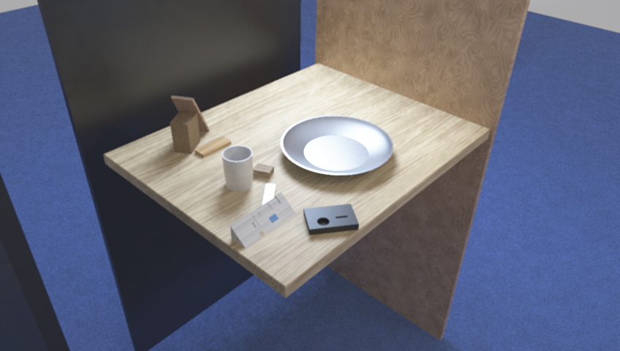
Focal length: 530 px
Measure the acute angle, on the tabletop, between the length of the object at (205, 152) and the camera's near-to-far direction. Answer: 41 deg
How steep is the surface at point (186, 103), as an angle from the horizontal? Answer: 60 deg
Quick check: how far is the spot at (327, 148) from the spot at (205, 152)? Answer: 296 mm
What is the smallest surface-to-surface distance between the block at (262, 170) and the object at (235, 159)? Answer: 10 mm
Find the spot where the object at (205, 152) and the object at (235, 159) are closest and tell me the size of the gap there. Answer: 108 mm
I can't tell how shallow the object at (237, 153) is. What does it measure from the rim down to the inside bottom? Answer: 74 mm
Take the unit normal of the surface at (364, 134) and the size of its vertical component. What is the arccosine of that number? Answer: 25 deg
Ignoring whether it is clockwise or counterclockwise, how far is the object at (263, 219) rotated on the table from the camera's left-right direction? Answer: 50 deg
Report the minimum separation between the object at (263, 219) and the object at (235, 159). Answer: 90 mm
